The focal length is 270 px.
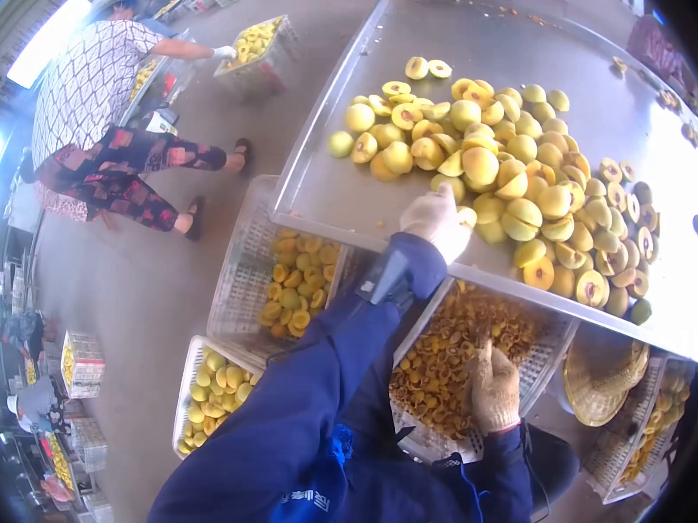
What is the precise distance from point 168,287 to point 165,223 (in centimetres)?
34.1

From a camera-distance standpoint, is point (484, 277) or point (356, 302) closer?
point (356, 302)

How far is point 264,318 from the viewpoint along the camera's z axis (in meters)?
0.894

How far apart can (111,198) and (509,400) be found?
126.0 centimetres

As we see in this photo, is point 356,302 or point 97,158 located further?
point 97,158

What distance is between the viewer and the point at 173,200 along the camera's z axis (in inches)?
52.29

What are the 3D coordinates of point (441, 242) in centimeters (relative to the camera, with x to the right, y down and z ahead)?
(12.6, -2.5, 35.2)

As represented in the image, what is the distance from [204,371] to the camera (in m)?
0.694

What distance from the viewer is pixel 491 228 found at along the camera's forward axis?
0.416 meters

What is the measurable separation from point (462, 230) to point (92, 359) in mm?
2180

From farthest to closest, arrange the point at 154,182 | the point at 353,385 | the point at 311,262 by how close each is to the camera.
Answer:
the point at 154,182
the point at 311,262
the point at 353,385

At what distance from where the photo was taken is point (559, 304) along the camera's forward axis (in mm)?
345

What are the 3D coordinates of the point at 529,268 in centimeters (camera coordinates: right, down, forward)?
(30.9, 1.3, 38.4)

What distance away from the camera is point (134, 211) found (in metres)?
0.808

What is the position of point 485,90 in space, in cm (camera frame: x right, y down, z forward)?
(31.9, -37.9, 45.7)

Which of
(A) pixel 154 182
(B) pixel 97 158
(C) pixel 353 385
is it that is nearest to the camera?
(C) pixel 353 385

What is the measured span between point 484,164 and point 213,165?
3.219ft

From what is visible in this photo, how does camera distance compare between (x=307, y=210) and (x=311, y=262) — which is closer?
(x=307, y=210)

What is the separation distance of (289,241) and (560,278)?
811 millimetres

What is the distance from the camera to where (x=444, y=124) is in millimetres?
471

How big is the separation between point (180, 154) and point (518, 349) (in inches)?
49.27

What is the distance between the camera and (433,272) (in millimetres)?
340

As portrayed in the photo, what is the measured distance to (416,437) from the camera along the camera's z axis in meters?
0.559
